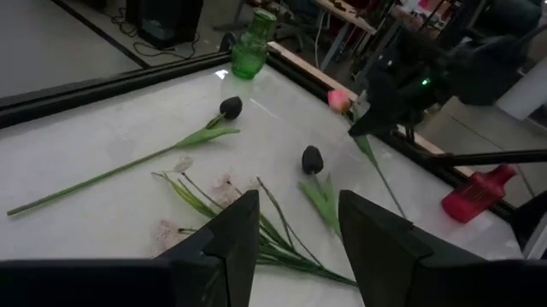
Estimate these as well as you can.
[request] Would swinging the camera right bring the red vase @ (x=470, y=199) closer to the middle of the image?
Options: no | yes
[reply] yes
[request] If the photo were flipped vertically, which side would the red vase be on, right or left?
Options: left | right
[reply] right
